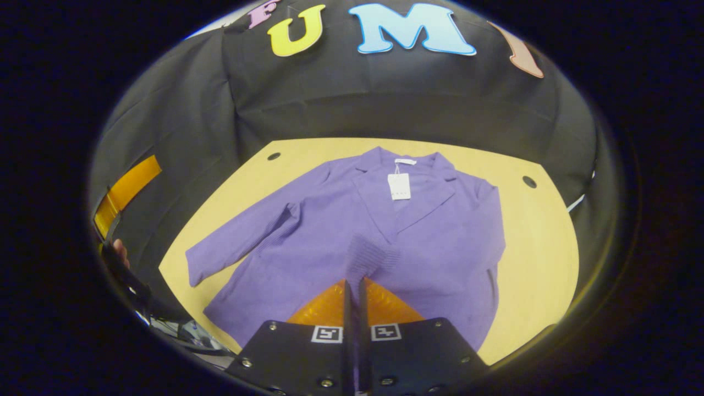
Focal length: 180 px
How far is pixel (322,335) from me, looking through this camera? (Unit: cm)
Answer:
5.8 centimetres
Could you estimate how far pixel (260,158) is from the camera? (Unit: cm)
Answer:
57.8 centimetres
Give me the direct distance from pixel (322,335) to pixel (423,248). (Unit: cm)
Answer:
22.1 centimetres
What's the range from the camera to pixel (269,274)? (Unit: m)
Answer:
0.238 metres
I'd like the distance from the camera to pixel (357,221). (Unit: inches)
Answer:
11.7 inches
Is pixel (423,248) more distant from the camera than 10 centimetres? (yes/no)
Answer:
Yes
